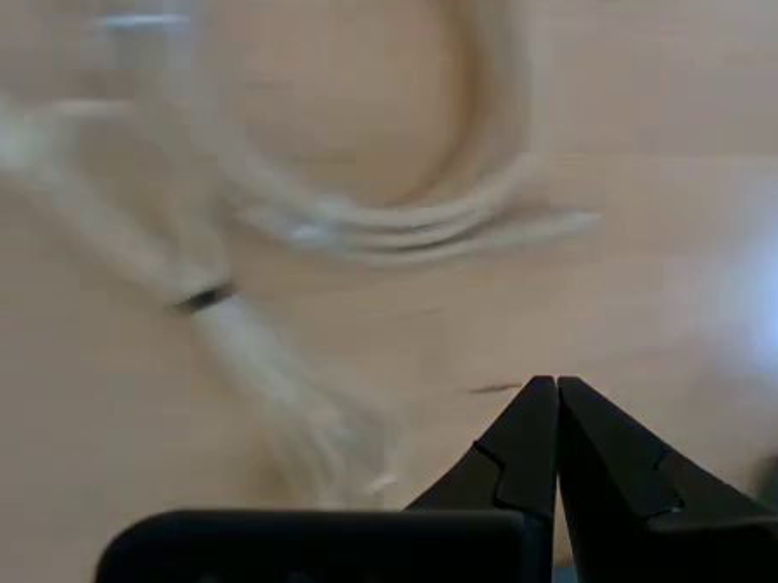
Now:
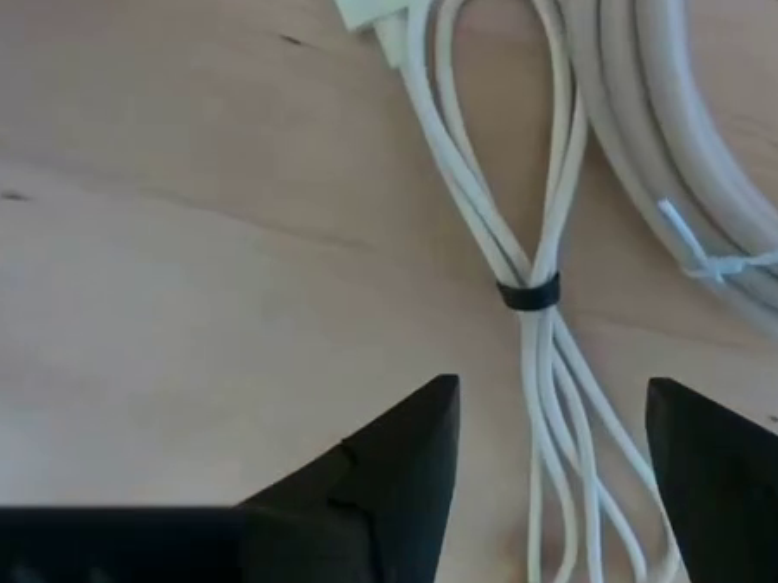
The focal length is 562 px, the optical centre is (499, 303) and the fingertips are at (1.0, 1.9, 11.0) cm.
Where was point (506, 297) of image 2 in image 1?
[182, 310]
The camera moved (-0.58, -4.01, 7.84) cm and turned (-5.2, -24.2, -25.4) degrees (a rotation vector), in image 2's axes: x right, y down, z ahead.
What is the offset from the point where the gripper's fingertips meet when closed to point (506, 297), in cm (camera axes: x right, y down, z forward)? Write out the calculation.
Match in image 1: (182, 310)
Lens distortion: small
Corrected for the turn = (182, 310) rotated by (5.2, 24.2, 25.4) degrees = (473, 189)
Parallax in y = 189 − 297 = -108 px
Pixels from centre = 189 − 303 = -114 px
Depth = (focal length × move down − pixels from centre × move ahead) ÷ parallax = (562 × (-4.01) − (-114) × 7.84) ÷ (-108) = (-2253.62 − (-893.76)) ÷ (-108) = -1359.86 ÷ (-108) = 12.6 cm
Right of the camera = (x − centre x) × depth ÷ focal length = (506 − 499) × 12.6 ÷ 562 = 0.2 cm
Down from the camera = (y − centre y) × depth ÷ focal length = (297 − 303) × 12.6 ÷ 562 = -0.1 cm
Offset = (right, down, depth) − fingertips = (0.2, -0.1, 12.6) − (1.0, 1.9, 11.0) = (-0.8, -2.0, 1.6) cm
Between the fingers? no
